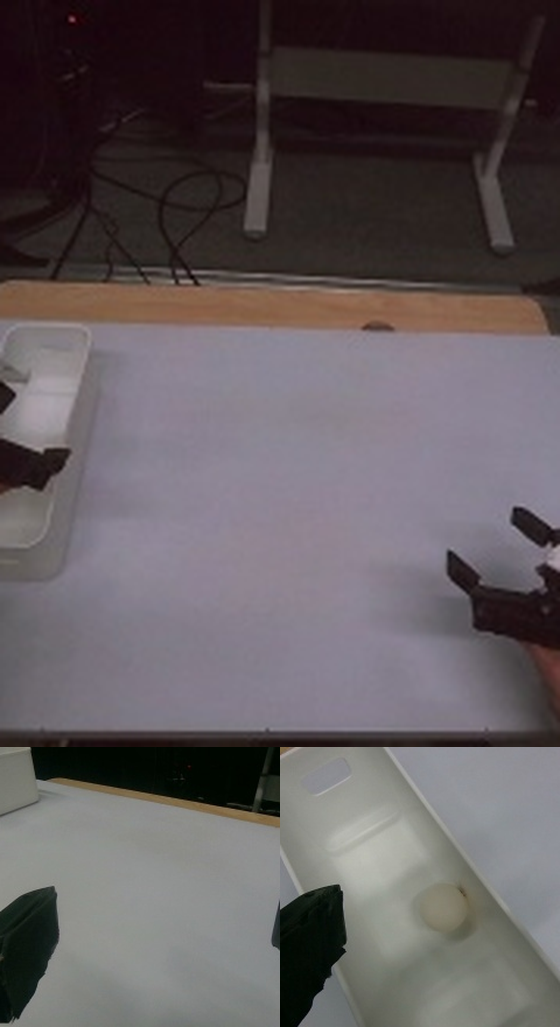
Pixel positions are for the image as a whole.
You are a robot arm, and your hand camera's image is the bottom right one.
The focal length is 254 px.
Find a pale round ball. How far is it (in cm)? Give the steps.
Position in the image: (443, 907)
Edge pixels: (421, 919), (466, 897)
Apparent span = √((466 - 421)² + (919 - 897)²) = 50 px
Actual span ≈ 4.5 cm
Distance from the camera = focal length × actual span / apparent span = 254 × 4.5 / 50 = 22.9 cm
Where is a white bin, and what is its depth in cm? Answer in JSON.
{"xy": [522, 939], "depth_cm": 13.7}
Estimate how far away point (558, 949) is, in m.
0.213
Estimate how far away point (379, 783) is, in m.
0.237
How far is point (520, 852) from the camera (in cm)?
24.3
